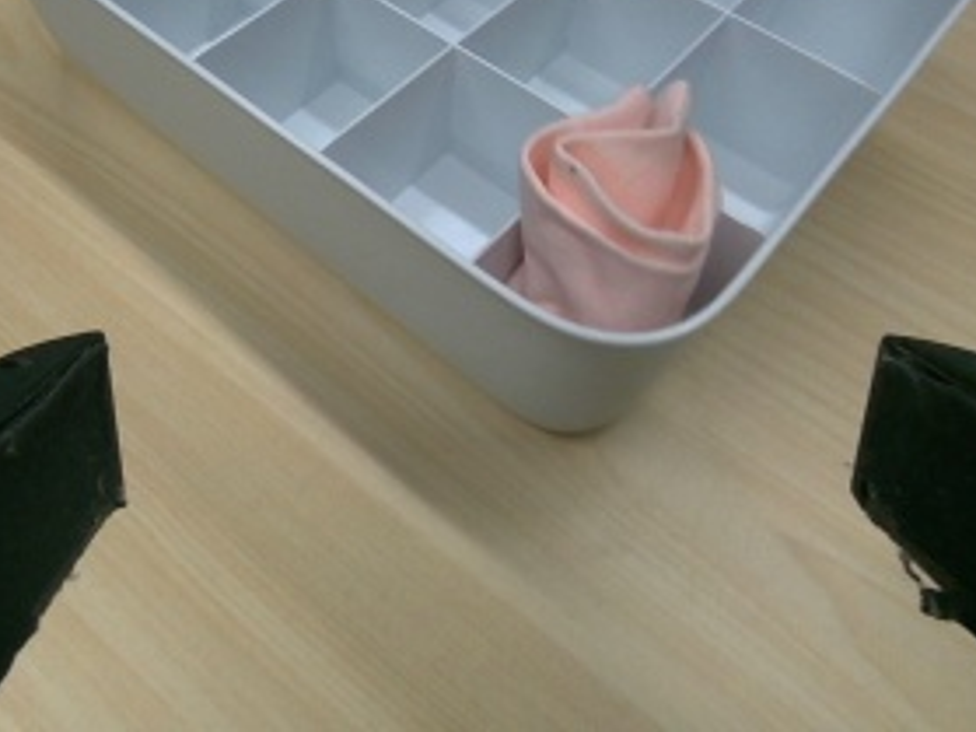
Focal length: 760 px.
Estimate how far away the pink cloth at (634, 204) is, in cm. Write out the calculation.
True span: about 4.7 cm
Endpoints: (522, 195), (714, 212)
Apparent span = sqrt((714 - 522)^2 + (212 - 195)^2) = 193 px
Distance = focal length * true span / apparent span = 760 * 4.7 / 193 = 18.5 cm
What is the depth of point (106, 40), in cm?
26.1
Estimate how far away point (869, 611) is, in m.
0.22
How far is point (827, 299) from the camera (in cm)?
27.8
